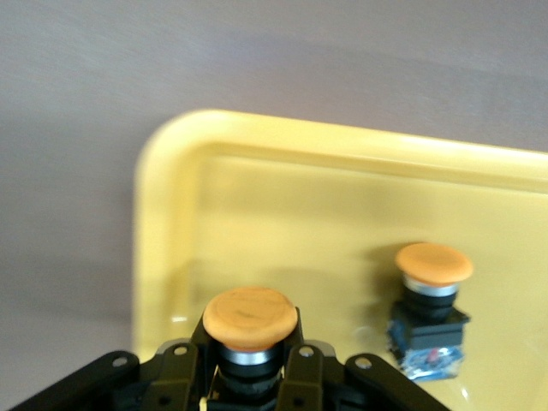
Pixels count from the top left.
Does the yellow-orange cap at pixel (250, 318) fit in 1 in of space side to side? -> Nope
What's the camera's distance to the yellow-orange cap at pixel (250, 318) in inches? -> 5.4 in
